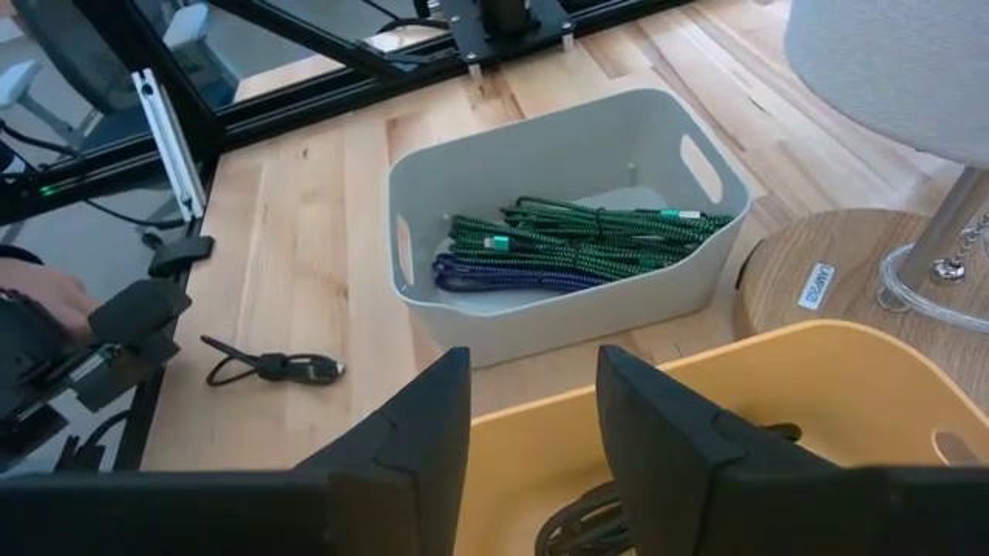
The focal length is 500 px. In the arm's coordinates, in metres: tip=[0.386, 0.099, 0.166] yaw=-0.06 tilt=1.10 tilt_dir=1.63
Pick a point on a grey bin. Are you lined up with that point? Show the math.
Grey bin: pixel (592, 155)
Spot straight below the gripper: (593, 539)
Offset right in the image ≈ 0.034 m
Offset up in the image ≈ 0.248 m
Image right, in the arm's axes = (cos(yaw), sin(yaw)) = (cos(-0.06), sin(-0.06)) = (0.998, -0.060)
Image up, in the arm's axes = (-sin(yaw), cos(yaw)) = (0.060, 0.998)
Move = offset right × image right + offset up × image up = 0.034 × (0.998, -0.060) + 0.248 × (0.060, 0.998) = (0.049, 0.245) m
New position = tip + move = (0.386, 0.099) + (0.049, 0.245) = (0.435, 0.344) m
Length of the move = √(0.049² + 0.245²) = 0.250 m
Lined up (within 0.02 m)? 0.250 ≥ 0.02, so no
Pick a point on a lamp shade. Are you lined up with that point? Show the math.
Lamp shade: pixel (887, 56)
Spot straight below the gripper: (593, 539)
Offset right in the image ≈ 0.104 m
Offset up in the image ≈ 0.078 m
Image right, in the arm's axes = (cos(yaw), sin(yaw)) = (cos(-0.06), sin(-0.06)) = (0.998, -0.060)
Image up, in the arm's axes = (-sin(yaw), cos(yaw)) = (0.060, 0.998)
Move = offset right × image right + offset up × image up = 0.104 × (0.998, -0.060) + 0.078 × (0.060, 0.998) = (0.108, 0.072) m
New position = tip + move = (0.386, 0.099) + (0.108, 0.072) = (0.494, 0.171) m
Length of the move = √(0.108² + 0.072²) = 0.130 m
Lined up (within 0.02 m)? 0.130 ≥ 0.02, so no
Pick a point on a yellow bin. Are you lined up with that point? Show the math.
Yellow bin: pixel (825, 376)
Spot straight below the gripper: (593, 539)
Offset right in the image ≈ 0.110 m
Offset up in the image ≈ 0.055 m
Image right, in the arm's axes = (cos(yaw), sin(yaw)) = (cos(-0.06), sin(-0.06)) = (0.998, -0.060)
Image up, in the arm's axes = (-sin(yaw), cos(yaw)) = (0.060, 0.998)
Move = offset right × image right + offset up × image up = 0.110 × (0.998, -0.060) + 0.055 × (0.060, 0.998) = (0.113, 0.048) m
New position = tip + move = (0.386, 0.099) + (0.113, 0.048) = (0.499, 0.147) m
Length of the move = √(0.113² + 0.048²) = 0.123 m
Lined up (within 0.02 m)? 0.123 ≥ 0.02, so no
